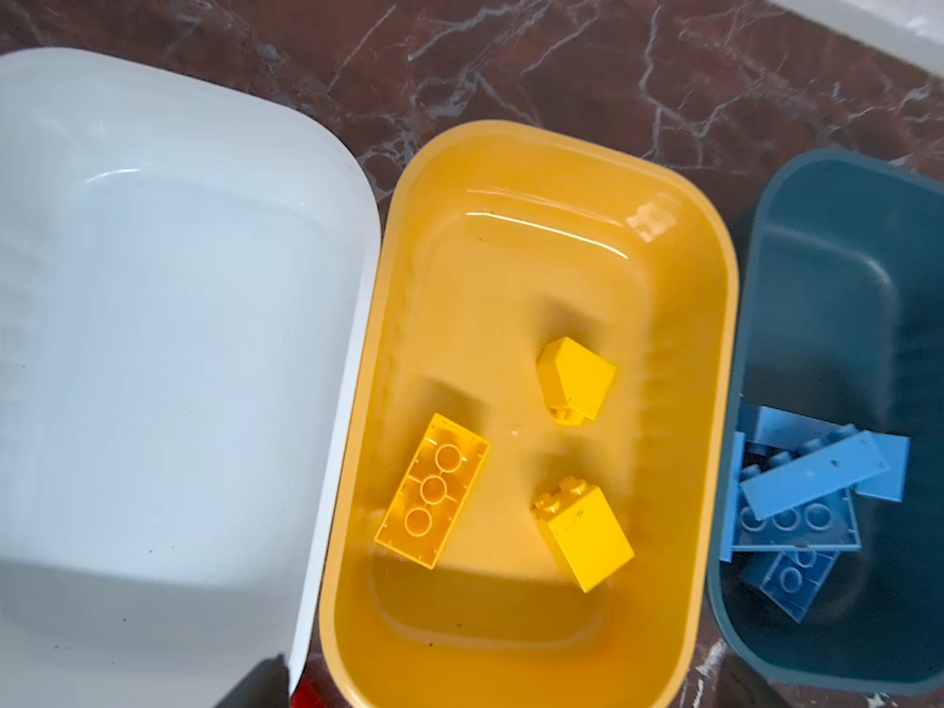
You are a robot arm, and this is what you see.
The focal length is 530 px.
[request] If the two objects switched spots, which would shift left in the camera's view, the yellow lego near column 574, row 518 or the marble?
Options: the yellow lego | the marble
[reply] the yellow lego
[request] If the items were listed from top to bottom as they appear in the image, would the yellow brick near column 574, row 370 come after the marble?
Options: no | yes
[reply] yes
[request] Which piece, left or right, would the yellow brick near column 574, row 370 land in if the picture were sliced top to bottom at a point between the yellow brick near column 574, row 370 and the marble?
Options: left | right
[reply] right
